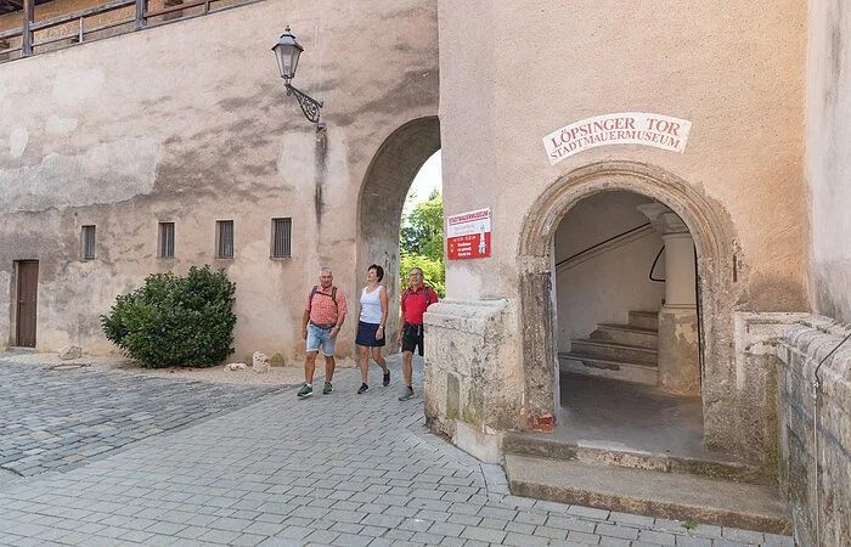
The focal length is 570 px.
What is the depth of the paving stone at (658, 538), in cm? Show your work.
Opposite edges: (633, 540), (676, 540)
Physical size ≈ 26.1 cm
Size in pixels = 676 − 633 = 43 px
Depth = focal length × physical size / size in pixels = 570 × 26.1 / 43 = 346.0 cm
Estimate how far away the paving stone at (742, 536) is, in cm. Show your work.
Opposite edges: (720, 536), (764, 540)
Physical size ≈ 26.5 cm
Size in pixels = √((764 − 720)² + (540 − 536)²) = 44 px
Depth = focal length × physical size / size in pixels = 570 × 26.5 / 44 = 343.3 cm
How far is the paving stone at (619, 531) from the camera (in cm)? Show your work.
Opposite edges: (595, 527), (637, 536)
Physical size ≈ 26.6 cm
Size in pixels = √((637 − 595)² + (536 − 527)²) = 43 px
Depth = focal length × physical size / size in pixels = 570 × 26.6 / 43 = 352.6 cm
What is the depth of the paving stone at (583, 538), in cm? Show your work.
Opposite edges: (565, 535), (600, 542)
Physical size ≈ 21.7 cm
Size in pixels = √((600 − 565)² + (542 − 535)²) = 36 px
Depth = focal length × physical size / size in pixels = 570 × 21.7 / 36 = 343.6 cm
